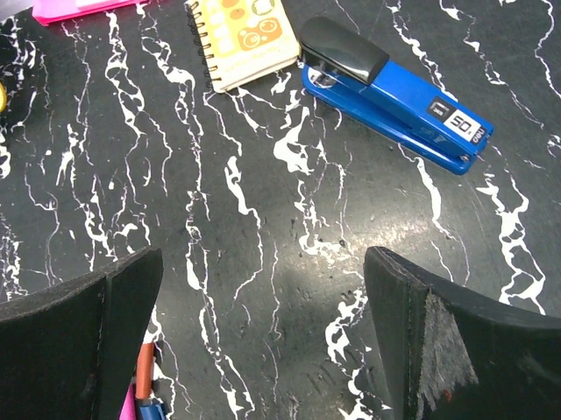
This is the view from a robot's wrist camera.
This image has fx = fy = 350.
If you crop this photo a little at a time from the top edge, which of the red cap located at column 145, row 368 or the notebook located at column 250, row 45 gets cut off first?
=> the notebook
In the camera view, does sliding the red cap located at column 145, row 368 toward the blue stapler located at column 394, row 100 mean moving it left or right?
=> right
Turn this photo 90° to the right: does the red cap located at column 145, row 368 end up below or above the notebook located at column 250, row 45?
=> above
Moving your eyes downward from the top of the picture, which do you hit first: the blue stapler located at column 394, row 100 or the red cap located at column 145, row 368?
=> the blue stapler
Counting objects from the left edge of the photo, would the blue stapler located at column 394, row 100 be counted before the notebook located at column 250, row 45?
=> no
